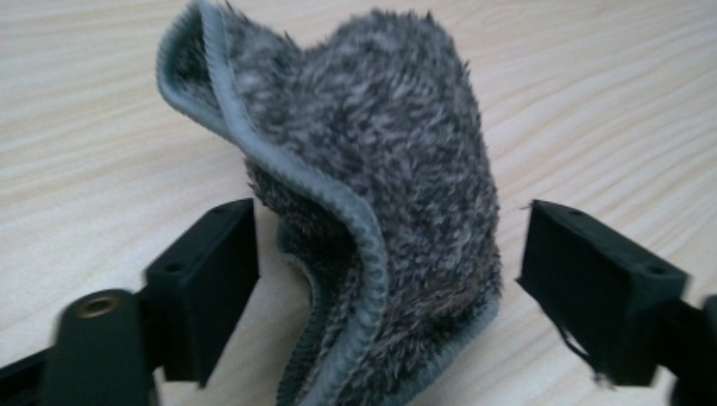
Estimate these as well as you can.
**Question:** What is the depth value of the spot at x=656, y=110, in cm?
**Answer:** 20.8 cm

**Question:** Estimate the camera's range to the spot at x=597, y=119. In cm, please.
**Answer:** 19.8 cm

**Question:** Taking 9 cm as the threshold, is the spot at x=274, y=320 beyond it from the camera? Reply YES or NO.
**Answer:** YES

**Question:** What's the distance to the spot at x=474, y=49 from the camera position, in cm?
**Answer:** 21.5 cm

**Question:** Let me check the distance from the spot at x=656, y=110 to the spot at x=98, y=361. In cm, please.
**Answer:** 27.0 cm

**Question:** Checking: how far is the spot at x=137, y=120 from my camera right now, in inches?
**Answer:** 6.4 in

